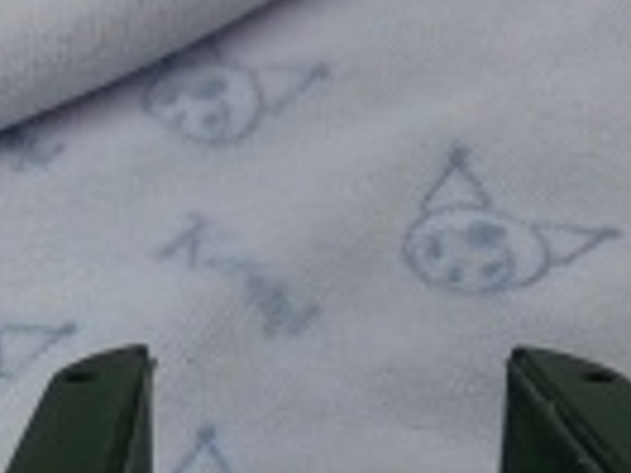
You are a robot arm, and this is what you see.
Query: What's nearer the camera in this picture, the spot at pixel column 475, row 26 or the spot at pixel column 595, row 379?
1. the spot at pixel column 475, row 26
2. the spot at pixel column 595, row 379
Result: 2
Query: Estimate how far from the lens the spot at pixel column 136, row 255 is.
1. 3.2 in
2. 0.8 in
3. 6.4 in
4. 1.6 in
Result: 3
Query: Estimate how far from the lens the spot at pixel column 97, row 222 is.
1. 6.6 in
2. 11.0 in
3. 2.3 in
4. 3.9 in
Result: 1
